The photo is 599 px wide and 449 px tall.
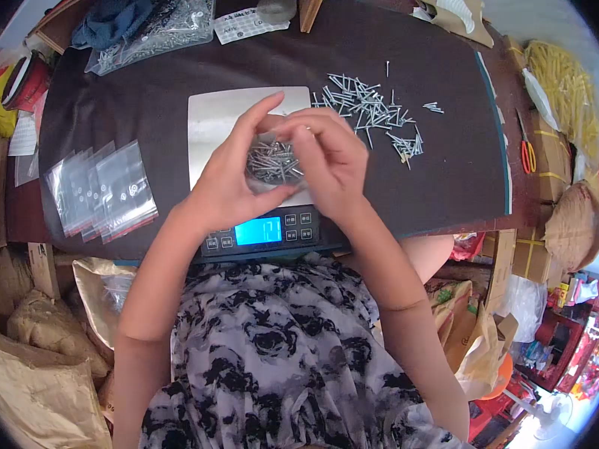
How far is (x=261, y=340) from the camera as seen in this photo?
9.92 inches

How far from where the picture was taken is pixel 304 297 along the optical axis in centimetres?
33.4

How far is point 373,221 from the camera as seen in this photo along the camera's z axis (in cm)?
24.6

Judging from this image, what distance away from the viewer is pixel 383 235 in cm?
25.8

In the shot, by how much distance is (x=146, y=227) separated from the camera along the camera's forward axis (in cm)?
27.8

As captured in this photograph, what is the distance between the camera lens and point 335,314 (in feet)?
0.96

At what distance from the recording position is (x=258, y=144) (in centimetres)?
23.8

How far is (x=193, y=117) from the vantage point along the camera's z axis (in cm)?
24.3

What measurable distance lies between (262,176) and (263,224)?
0.07 meters

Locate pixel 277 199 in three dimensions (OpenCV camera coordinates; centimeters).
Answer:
(-2.2, -2.5, 22.3)

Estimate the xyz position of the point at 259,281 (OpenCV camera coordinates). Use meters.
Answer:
(-0.066, 0.094, 0.371)

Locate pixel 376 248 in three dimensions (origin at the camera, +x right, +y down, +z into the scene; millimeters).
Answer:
(87, 27, 250)

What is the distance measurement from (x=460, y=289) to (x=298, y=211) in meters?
0.61

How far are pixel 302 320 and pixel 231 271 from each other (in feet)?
0.49

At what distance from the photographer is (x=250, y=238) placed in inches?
11.70

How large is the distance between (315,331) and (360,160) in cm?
21.8

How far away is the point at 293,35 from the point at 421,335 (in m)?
0.48
